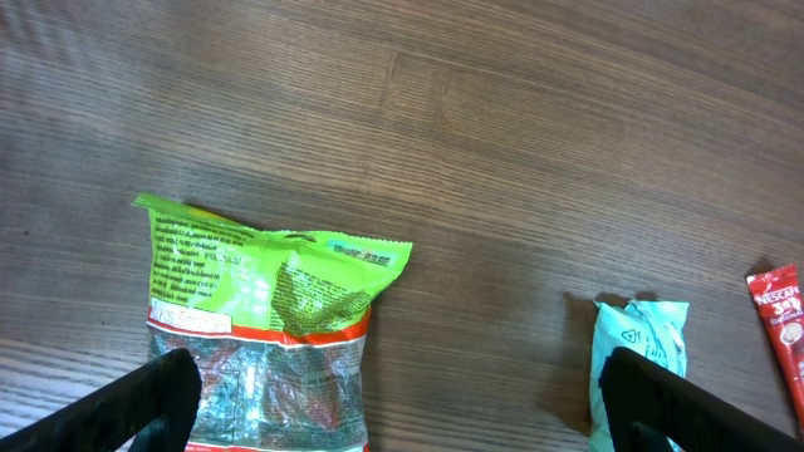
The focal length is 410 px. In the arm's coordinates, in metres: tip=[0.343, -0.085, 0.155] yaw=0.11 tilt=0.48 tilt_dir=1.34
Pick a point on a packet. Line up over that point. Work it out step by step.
Packet: at (264, 294)
Going straight down, the gripper lands at: (358, 284)
Offset right in the image ≈ -0.050 m
Offset up in the image ≈ -0.003 m
Image right, in the arm's axes = (cos(yaw), sin(yaw)) = (cos(0.11), sin(0.11)) = (0.994, 0.110)
Image up, in the arm's axes = (-sin(yaw), cos(yaw)) = (-0.110, 0.994)
Move = offset right · image right + offset up · image up = -0.050 · (0.994, 0.110) + (-0.003) · (-0.110, 0.994) = (-0.049, -0.008) m
Target = tip + move = (0.343, -0.085) + (-0.049, -0.008) = (0.294, -0.093) m
Length of the move = √((-0.049)² + (-0.008)²) = 0.050 m
Lined up to begin with (within 0.02 m)? 0.050 ≥ 0.02, so no
